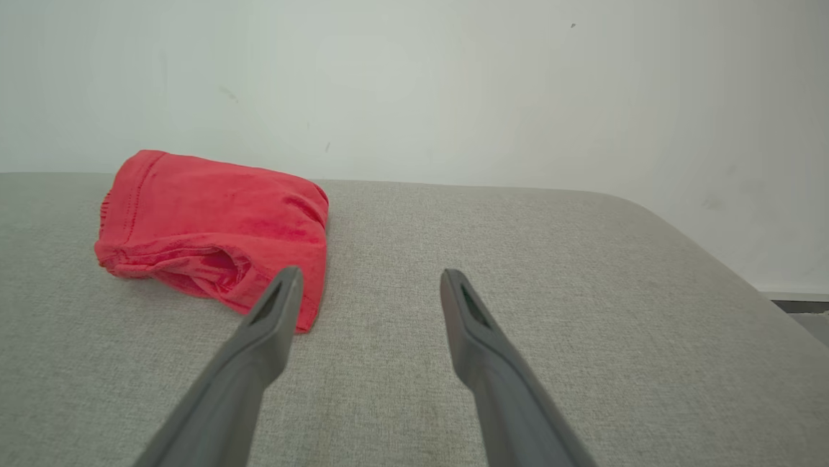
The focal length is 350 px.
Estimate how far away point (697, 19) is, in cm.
50.3
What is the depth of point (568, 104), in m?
0.575
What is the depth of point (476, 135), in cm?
60.9
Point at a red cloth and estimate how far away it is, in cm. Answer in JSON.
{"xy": [211, 223], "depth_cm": 24.5}
